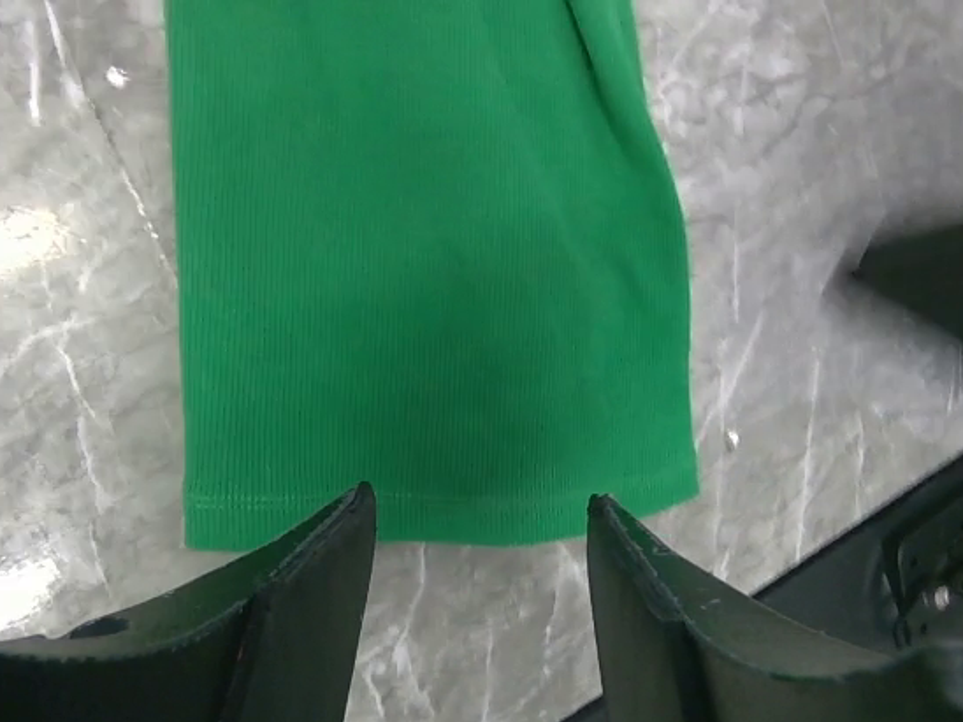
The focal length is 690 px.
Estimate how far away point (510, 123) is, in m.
0.216
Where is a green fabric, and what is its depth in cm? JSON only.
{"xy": [433, 267], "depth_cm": 21.3}
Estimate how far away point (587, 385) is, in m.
0.239
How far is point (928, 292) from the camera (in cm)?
17.3
